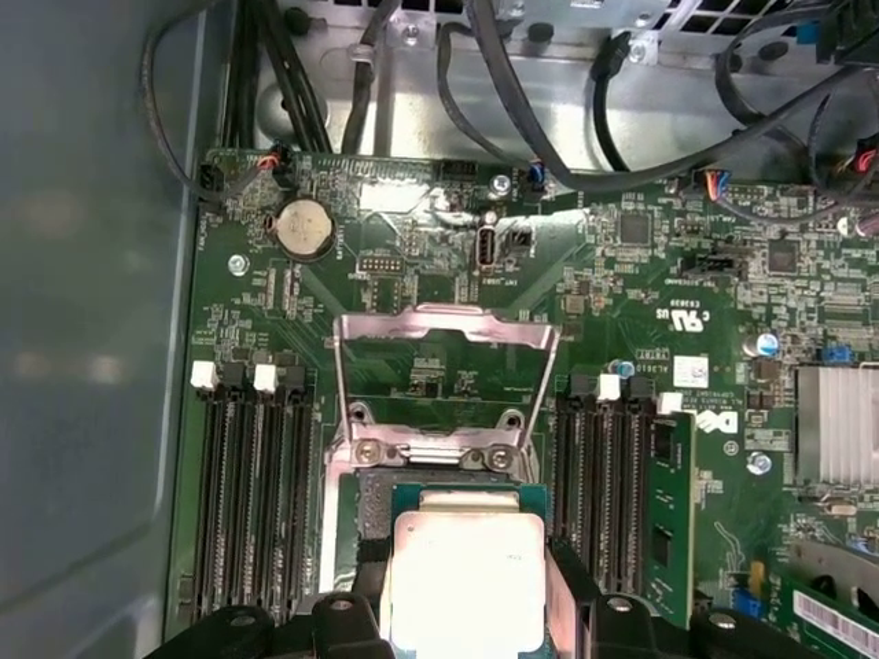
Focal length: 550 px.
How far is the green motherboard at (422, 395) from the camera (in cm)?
20.3
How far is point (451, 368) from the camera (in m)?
0.199
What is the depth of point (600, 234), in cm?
20.5
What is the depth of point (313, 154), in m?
0.203
